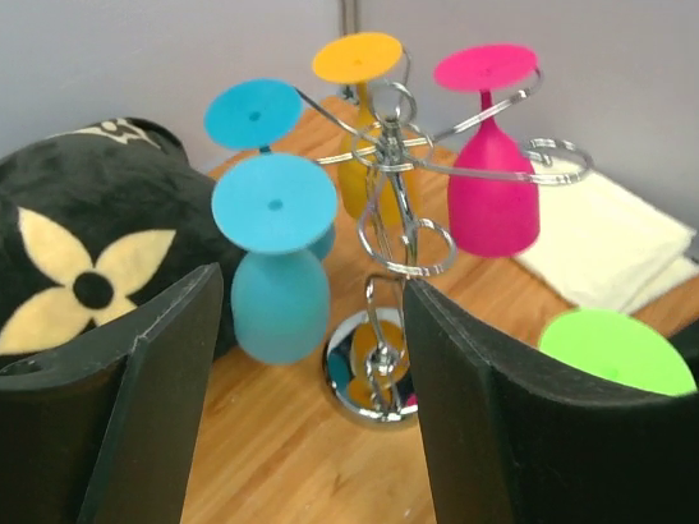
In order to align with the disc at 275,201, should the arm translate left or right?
Left.
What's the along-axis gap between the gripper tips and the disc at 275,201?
123 mm.
